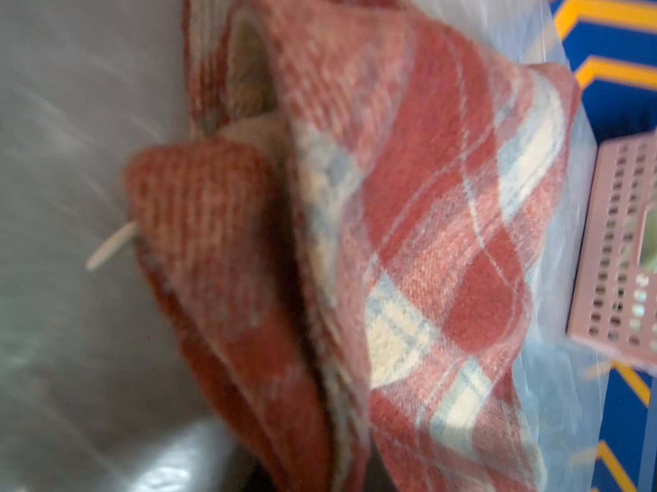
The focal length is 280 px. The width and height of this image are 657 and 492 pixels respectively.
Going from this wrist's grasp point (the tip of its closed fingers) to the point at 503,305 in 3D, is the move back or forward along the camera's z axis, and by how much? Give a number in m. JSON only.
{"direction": "forward", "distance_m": 0.042}

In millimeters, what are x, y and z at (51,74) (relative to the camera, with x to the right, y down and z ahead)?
(-67, -39, 63)

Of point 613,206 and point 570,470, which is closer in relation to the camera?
point 613,206

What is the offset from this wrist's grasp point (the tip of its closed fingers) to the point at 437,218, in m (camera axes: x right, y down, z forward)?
(0.043, -0.059, 0.006)

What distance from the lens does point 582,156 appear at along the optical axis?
1.079 ft

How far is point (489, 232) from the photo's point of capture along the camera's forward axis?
0.12 m

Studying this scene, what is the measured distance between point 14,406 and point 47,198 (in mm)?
48

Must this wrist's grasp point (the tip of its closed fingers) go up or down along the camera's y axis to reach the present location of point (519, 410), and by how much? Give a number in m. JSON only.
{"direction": "down", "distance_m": 0.043}

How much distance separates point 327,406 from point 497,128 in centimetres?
10.1

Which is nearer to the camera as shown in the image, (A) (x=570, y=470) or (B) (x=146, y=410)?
(B) (x=146, y=410)

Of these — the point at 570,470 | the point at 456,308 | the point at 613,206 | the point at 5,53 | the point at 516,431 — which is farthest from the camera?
the point at 570,470

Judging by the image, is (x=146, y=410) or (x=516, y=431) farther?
(x=516, y=431)

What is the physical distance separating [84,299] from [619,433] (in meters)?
0.85

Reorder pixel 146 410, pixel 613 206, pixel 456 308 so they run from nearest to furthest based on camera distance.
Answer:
pixel 146 410 → pixel 456 308 → pixel 613 206

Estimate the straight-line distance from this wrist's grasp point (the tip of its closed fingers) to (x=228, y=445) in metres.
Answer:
0.04

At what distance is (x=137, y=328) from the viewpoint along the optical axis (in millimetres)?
78

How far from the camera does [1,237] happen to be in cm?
6.1

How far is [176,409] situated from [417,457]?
100 millimetres

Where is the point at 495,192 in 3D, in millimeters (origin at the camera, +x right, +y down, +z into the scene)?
(66, -20, 111)

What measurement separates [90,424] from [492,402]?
18.3 cm

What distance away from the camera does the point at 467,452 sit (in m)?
0.14

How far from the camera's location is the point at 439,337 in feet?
0.40

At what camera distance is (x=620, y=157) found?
343mm

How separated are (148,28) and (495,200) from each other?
0.423ft

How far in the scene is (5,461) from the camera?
6.4 cm

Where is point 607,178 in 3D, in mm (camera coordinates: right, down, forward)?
(338, -76, 347)

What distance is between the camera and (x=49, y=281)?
66 millimetres
